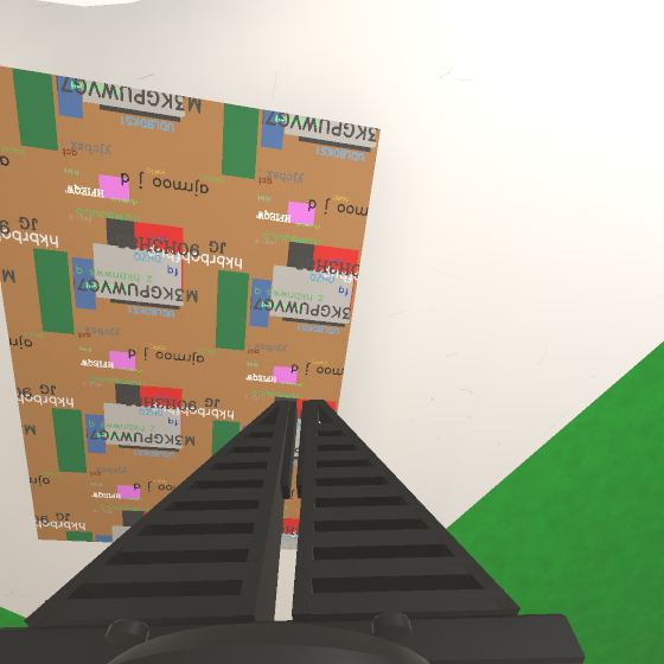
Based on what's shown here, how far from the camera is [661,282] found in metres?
0.210

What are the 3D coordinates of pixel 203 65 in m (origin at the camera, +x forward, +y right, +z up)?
(0.162, -0.058, 0.120)

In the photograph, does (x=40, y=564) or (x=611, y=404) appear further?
(x=611, y=404)

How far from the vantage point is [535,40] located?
0.550 ft

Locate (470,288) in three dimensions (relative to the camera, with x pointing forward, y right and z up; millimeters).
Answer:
(203, 78, 24)

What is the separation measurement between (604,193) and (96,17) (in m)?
0.256

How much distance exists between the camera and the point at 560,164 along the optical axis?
185 millimetres

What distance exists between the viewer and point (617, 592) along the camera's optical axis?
1315mm

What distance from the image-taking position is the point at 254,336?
0.561 feet

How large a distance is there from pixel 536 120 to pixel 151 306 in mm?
207

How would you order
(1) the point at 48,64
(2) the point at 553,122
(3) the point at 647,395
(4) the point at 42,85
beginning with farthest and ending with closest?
(3) the point at 647,395 → (2) the point at 553,122 → (1) the point at 48,64 → (4) the point at 42,85

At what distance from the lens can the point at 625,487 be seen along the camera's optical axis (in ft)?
3.815

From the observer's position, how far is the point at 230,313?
0.167 meters

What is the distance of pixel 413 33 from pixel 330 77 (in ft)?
0.138

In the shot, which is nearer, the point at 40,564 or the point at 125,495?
the point at 125,495

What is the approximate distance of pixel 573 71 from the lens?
173 mm

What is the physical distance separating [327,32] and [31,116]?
12.7 centimetres
